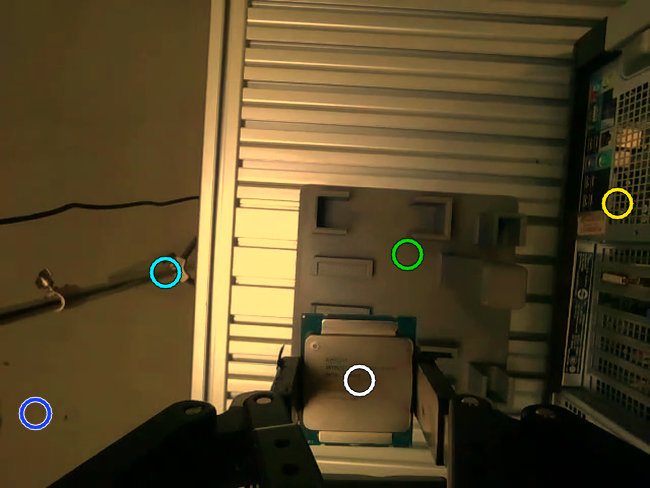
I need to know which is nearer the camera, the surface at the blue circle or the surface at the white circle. The surface at the white circle.
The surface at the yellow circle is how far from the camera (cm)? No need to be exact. Around 33 centimetres.
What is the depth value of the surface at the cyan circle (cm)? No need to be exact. Around 84 centimetres.
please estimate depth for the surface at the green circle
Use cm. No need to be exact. Around 40 centimetres.
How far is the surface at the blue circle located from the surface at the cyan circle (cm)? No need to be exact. Around 88 centimetres.
